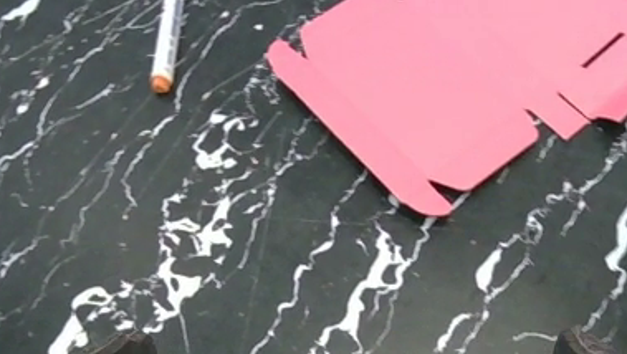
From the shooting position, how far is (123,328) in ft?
1.338

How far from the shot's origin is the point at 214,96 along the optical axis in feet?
1.561

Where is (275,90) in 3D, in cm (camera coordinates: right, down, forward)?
(-2.3, -5.4, 47.1)

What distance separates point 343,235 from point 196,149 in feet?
0.364

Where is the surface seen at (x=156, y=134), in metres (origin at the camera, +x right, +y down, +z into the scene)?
(-0.097, -0.025, 0.468)

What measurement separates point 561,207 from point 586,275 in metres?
0.043

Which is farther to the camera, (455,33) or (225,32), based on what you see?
(225,32)

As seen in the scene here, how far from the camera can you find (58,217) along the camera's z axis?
0.449 m

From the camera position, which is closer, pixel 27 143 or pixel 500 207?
pixel 500 207

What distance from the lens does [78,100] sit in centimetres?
49.0

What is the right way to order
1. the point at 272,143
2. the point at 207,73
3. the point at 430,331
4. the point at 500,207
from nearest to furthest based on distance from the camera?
the point at 430,331 → the point at 500,207 → the point at 272,143 → the point at 207,73

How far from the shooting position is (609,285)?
375 mm

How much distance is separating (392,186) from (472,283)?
0.071 meters

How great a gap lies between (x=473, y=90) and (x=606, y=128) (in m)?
0.083

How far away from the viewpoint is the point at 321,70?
46.6 centimetres

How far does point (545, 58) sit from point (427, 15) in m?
0.082

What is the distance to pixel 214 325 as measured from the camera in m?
0.400

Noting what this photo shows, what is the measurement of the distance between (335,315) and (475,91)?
16.5 cm

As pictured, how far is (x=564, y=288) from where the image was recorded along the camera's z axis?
0.378m

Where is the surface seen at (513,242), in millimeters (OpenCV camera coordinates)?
(114, 37, 396)

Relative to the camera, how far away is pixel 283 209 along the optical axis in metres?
0.429

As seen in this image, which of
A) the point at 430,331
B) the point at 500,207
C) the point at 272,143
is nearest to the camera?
the point at 430,331

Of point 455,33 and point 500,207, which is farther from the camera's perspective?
point 455,33
